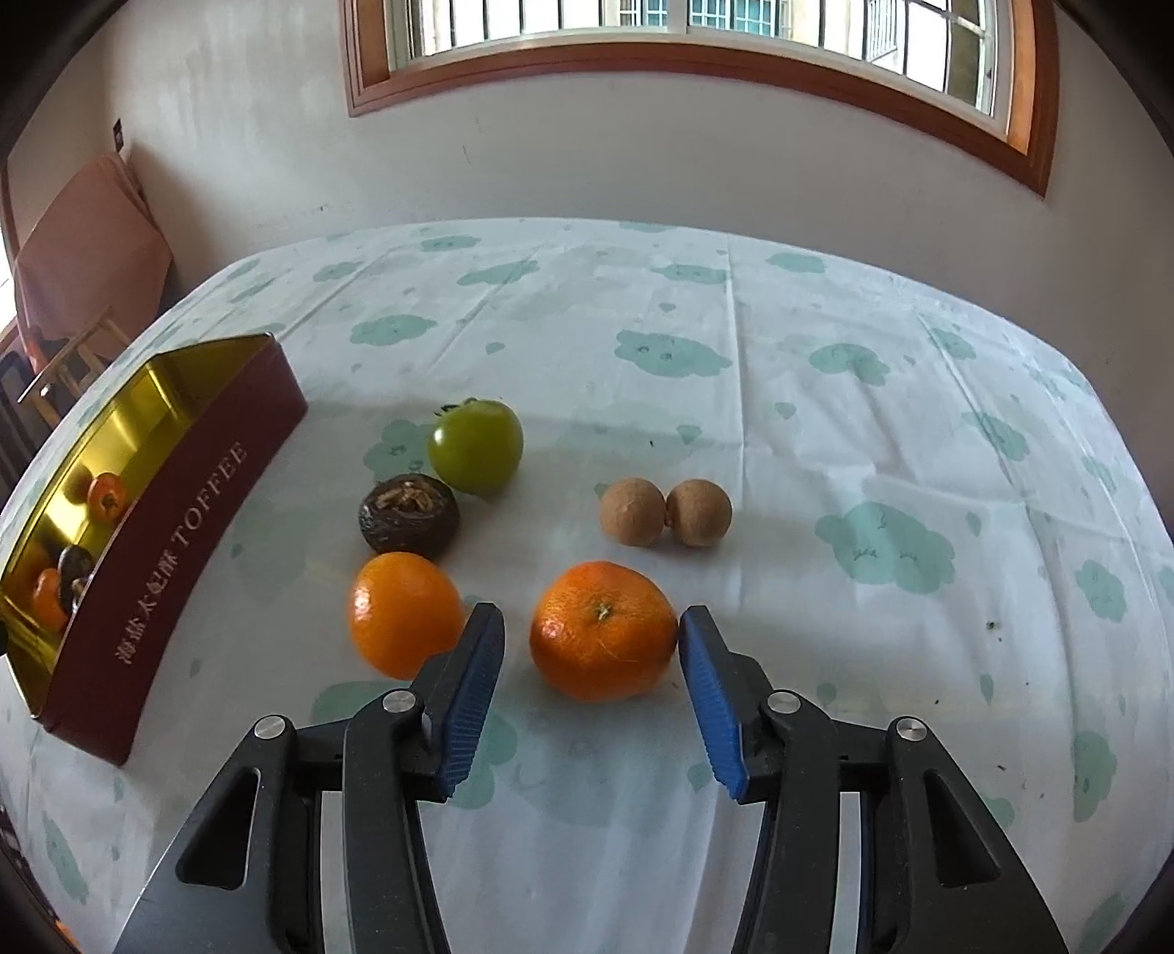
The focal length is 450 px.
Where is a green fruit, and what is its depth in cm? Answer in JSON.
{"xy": [475, 445], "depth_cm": 15.5}
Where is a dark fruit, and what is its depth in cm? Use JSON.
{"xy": [409, 511], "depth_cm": 14.6}
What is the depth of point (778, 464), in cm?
18.2
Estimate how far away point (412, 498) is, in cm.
14.7
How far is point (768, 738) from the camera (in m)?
0.068
